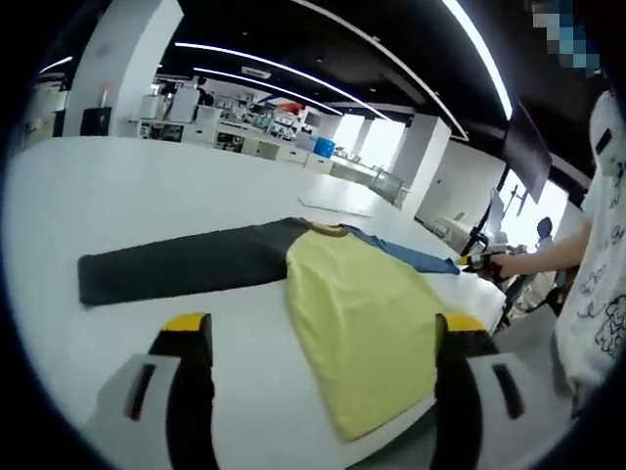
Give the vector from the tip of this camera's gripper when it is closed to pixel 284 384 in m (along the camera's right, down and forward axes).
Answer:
(-0.033, 0.097, 0.029)

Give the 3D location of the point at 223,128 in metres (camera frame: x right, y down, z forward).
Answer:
(-1.274, -1.303, 2.226)

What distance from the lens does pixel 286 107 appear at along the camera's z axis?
19.729 feet

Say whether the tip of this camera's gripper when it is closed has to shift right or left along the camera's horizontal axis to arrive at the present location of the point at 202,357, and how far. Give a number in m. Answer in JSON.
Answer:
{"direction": "left", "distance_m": 0.049}

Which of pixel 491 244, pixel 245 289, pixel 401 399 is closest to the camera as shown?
pixel 401 399

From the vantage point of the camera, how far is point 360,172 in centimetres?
346.5

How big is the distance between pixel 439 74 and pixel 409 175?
2.492m

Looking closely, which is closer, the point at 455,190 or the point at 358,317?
the point at 358,317

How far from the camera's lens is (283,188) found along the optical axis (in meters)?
0.697

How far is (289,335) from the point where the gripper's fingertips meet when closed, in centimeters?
11.8

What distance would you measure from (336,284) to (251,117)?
6246 millimetres

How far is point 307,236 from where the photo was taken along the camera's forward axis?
44.3 cm

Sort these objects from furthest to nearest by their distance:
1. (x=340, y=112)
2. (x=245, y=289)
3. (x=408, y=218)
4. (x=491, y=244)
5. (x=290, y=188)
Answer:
(x=340, y=112)
(x=408, y=218)
(x=290, y=188)
(x=491, y=244)
(x=245, y=289)

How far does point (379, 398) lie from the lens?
0.163m

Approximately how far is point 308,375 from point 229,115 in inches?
247.99

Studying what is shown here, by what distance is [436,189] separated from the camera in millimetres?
4900

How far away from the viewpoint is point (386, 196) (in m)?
3.112

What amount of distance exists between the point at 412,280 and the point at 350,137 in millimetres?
7028

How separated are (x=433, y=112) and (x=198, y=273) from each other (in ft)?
17.657

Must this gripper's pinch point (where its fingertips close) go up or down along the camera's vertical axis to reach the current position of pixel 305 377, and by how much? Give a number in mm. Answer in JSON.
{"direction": "down", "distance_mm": 99}

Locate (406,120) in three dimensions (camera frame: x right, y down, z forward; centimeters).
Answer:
(246.8, -316.6, 506.6)

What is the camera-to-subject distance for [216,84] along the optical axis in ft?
15.403

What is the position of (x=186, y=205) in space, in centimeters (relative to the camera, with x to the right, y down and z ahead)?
(-28.5, -5.1, 36.4)

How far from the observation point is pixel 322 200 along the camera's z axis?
2.421ft

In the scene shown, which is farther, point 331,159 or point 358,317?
point 331,159

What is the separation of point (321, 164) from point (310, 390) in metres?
2.766

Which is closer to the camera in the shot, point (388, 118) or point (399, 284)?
point (399, 284)
